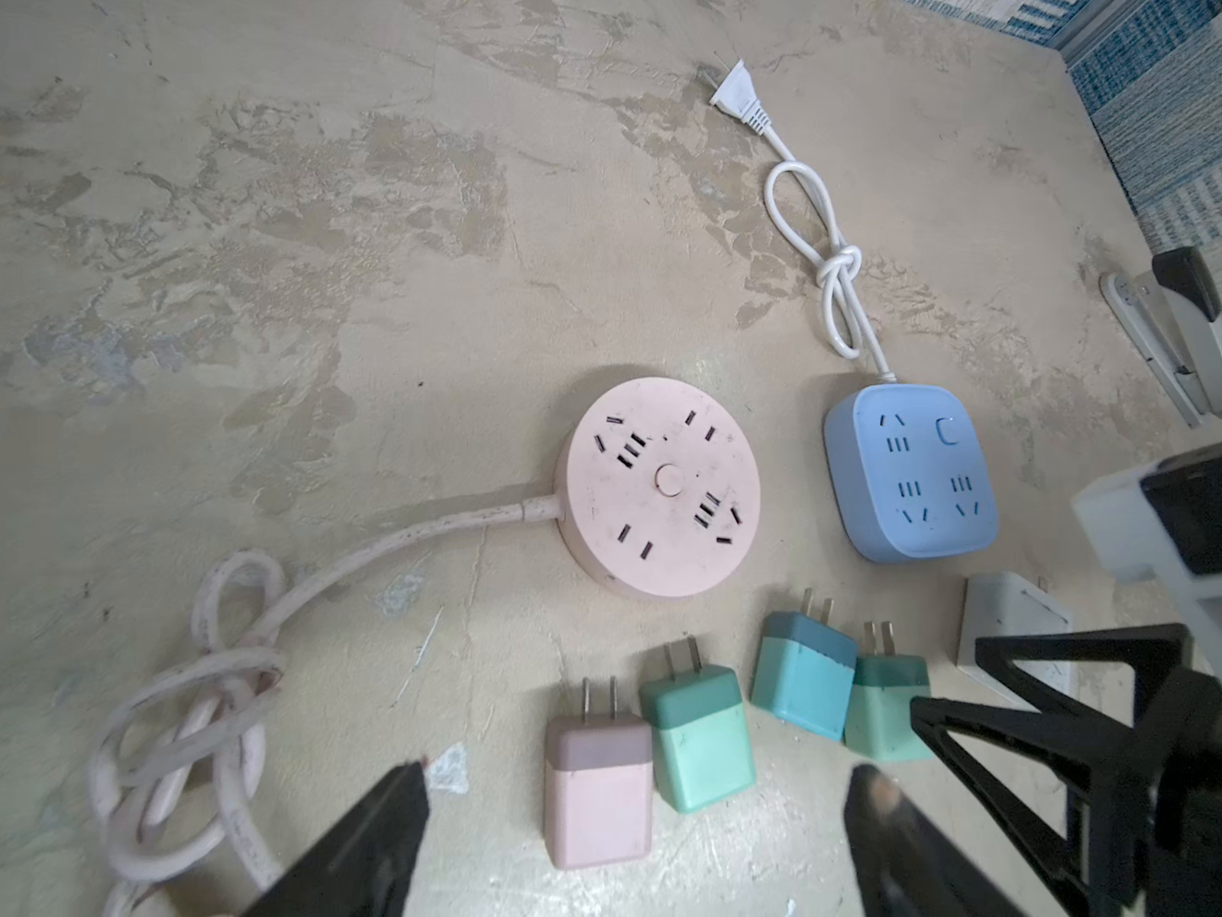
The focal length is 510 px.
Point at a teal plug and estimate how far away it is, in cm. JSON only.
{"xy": [693, 711], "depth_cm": 22.1}
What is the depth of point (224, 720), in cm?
15.9
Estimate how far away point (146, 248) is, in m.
0.225
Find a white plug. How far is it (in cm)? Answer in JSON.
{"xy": [735, 97], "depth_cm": 36.2}
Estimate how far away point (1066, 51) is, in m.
0.616
